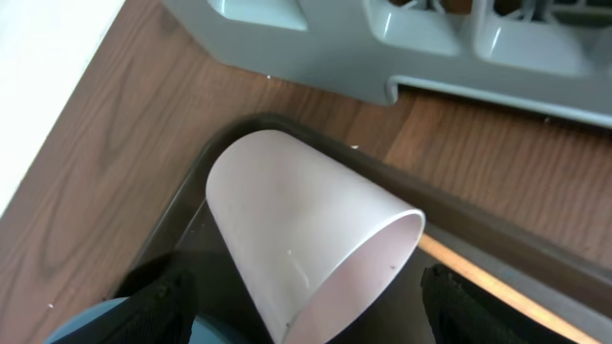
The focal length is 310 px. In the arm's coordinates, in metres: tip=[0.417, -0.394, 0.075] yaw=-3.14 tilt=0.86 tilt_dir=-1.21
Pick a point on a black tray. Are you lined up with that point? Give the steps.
Black tray: pixel (184, 244)
Spot straight below the gripper: (305, 282)
Gap right in the image ≈ -0.120 m
Gap up in the image ≈ 0.022 m
Image right, in the arm's axes = (cos(yaw), sin(yaw)) = (cos(-3.14), sin(-3.14)) = (-1.000, -0.002)
Image up, in the arm's axes = (-sin(yaw), cos(yaw)) = (0.002, -1.000)
Move = gap right × image right + gap up × image up = -0.120 × (-1.000, -0.002) + 0.022 × (0.002, -1.000) = (0.120, -0.022) m
Goal = tip + move = (0.417, -0.394) + (0.120, -0.022) = (0.537, -0.416) m
Distance to move = √(0.120² + (-0.022)²) = 0.122 m
Lined up (within 0.02 m)? 0.122 ≥ 0.02, so no
